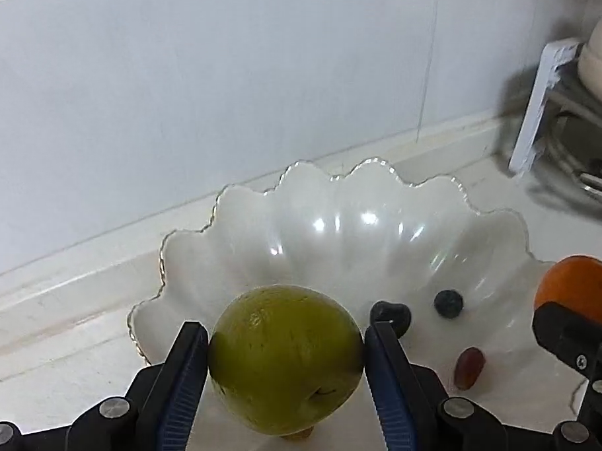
<question>A hand sweeping in sideways from the right side of the frame would come level with which one first, the green fruit located at (284,346) or the orange located at (581,284)?</question>
<answer>the orange</answer>
<question>Would turning the camera to the left make the orange located at (581,284) drift toward the edge of the frame?</question>
<answer>yes</answer>
<question>Advising a photographer using on-camera flash on two matching objects: which risks being overexposed, the blueberry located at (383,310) or the green fruit located at (284,346)?</question>
<answer>the green fruit</answer>
<question>If this image were mirrored top-to-bottom, would the green fruit located at (284,346) then be to the right or left of the blueberry?</question>
<answer>left</answer>
<question>If the green fruit located at (284,346) and the blueberry were slid sideways until both sat on one line of sight from the camera, which would be hidden behind the other, the green fruit located at (284,346) or the blueberry?</question>
<answer>the blueberry</answer>
